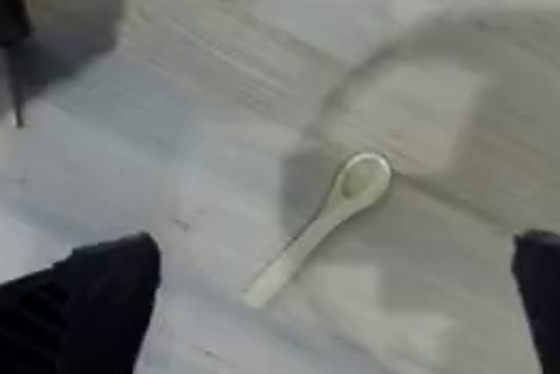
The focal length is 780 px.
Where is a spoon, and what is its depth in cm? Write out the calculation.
Position in the image: (360, 187)
Opposite edges: (244, 299), (384, 159)
Apparent size = √((384 − 244)² + (299 − 159)²) = 198 px
Actual size ≈ 11.2 cm
Depth = focal length × actual size / apparent size = 780 × 11.2 / 198 = 44.1 cm
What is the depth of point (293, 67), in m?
0.41
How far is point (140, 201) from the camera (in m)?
0.43
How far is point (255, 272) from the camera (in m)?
0.44
